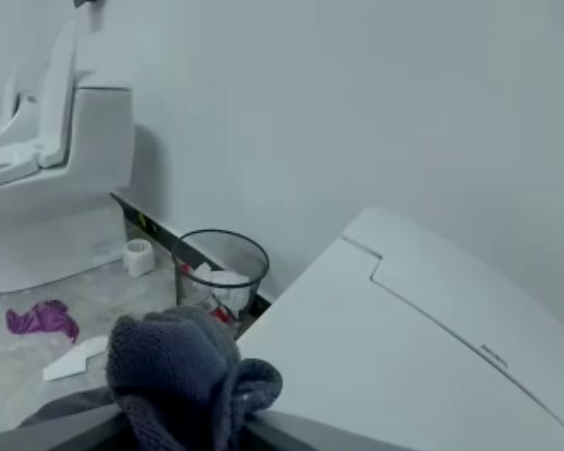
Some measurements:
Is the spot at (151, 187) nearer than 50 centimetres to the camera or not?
no

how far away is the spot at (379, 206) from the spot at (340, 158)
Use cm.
12.1 centimetres

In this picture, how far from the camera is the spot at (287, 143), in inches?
23.9 inches

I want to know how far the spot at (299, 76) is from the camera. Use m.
0.548 metres

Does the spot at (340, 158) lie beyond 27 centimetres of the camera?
yes

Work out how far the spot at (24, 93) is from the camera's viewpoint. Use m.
0.853 metres

